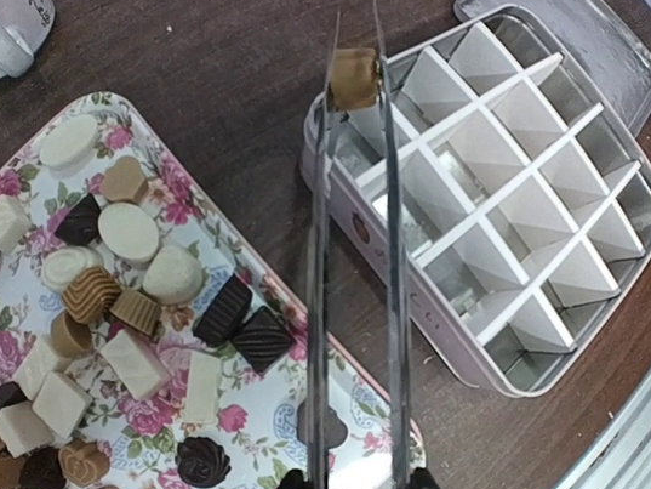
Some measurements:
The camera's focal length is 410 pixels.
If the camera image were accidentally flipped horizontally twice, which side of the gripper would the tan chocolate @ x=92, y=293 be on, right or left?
left
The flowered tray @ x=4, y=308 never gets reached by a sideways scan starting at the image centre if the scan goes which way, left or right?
right
